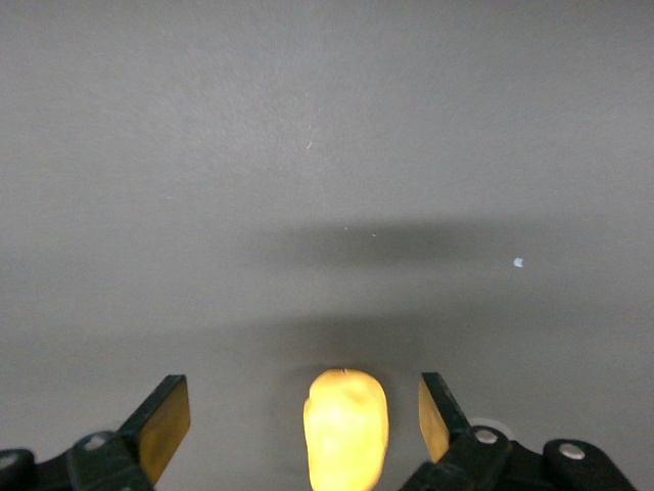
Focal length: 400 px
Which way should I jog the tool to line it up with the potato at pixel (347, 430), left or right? Confirmed: right.
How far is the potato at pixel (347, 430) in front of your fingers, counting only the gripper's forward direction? I'd say 7.7 cm.
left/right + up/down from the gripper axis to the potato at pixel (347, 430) It's 2.1 cm right and 5.7 cm down.
